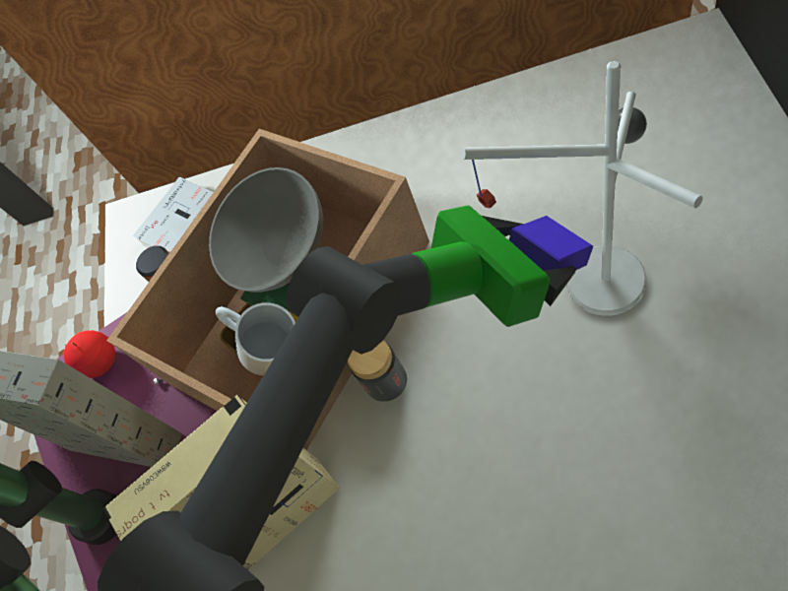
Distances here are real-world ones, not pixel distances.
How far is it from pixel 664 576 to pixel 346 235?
663 mm

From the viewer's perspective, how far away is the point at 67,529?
1.051 meters

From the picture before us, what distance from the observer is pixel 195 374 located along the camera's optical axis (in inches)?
43.96

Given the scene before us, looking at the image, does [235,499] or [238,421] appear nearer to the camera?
[235,499]

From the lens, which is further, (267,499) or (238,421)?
(238,421)

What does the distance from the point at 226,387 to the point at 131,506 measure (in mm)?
356

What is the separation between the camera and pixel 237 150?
4.807 ft

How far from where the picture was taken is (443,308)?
3.523ft

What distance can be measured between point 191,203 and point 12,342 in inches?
46.83

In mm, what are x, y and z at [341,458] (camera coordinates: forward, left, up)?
(1005, 73, -226)

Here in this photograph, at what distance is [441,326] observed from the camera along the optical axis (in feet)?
3.481

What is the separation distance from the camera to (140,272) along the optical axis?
1.067m

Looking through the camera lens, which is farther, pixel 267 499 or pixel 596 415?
pixel 596 415

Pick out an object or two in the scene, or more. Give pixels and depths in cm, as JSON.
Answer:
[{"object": "block", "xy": [551, 244], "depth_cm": 69.4}, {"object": "bowl", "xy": [265, 229], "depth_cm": 105.2}]

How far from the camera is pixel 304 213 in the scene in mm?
1028

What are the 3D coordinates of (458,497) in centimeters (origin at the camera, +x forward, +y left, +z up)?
(94.2, -8.4, -26.3)

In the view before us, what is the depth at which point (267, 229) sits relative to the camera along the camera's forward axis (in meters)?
1.052

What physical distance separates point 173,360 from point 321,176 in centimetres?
35.6
